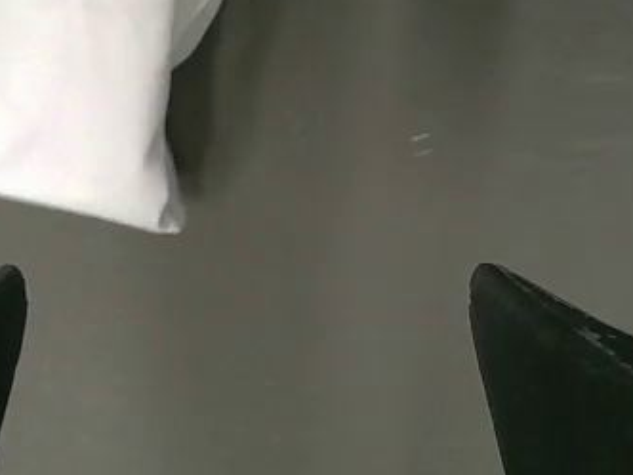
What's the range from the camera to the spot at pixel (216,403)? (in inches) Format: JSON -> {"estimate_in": 12}
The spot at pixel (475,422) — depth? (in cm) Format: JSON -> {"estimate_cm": 29}
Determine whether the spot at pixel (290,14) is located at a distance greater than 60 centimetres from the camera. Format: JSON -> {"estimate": false}
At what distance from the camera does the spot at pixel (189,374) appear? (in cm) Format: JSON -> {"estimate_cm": 30}
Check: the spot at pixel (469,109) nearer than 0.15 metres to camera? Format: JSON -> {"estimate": false}
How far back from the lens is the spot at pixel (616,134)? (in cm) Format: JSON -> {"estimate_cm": 23}
